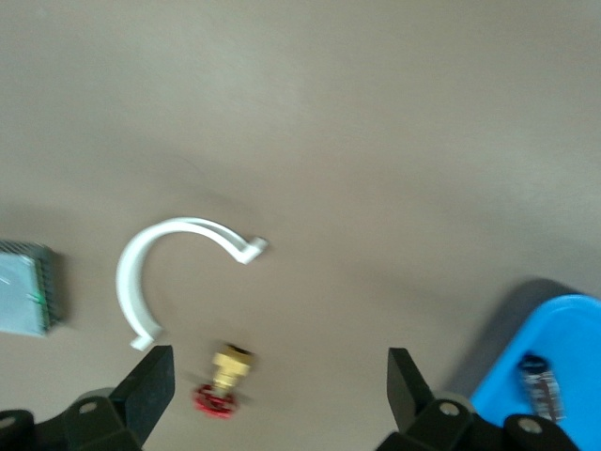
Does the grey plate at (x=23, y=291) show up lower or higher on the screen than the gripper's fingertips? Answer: Higher
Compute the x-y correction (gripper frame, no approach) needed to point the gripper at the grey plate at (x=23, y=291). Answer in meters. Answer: Left by 0.300 meters / down by 0.027 meters
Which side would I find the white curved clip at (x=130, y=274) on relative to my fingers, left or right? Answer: Left
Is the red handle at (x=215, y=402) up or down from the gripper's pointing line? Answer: Down
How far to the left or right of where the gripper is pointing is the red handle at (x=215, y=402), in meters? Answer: Left by 0.091 meters
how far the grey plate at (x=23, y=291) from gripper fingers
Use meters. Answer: About 0.380 meters
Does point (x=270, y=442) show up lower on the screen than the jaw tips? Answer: Yes
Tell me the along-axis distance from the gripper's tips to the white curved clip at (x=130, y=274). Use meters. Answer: About 0.238 meters
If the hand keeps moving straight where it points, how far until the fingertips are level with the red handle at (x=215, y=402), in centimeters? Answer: About 23.7 centimeters
